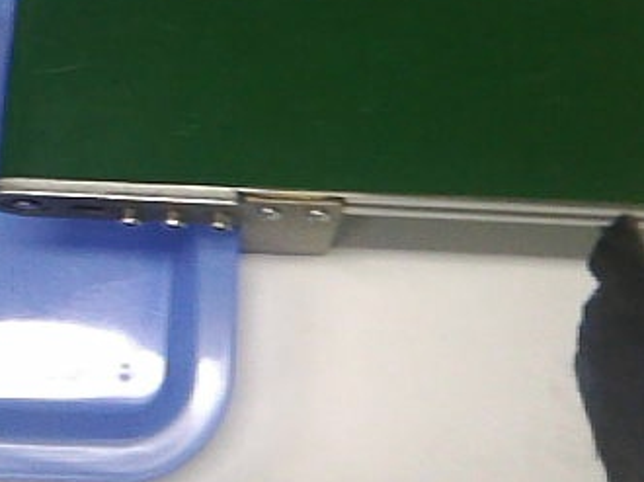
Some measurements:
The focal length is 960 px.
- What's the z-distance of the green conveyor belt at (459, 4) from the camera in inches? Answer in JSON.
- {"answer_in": 12.4}
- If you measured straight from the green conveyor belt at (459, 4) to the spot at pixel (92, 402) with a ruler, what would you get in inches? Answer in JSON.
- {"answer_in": 7.4}
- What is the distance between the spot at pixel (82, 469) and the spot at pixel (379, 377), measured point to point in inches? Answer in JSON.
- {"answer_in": 4.3}
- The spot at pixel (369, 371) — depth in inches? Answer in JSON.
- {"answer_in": 14.2}
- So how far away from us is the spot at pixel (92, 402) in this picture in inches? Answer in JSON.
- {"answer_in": 13.6}
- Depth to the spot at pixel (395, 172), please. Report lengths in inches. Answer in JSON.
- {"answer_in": 11.9}
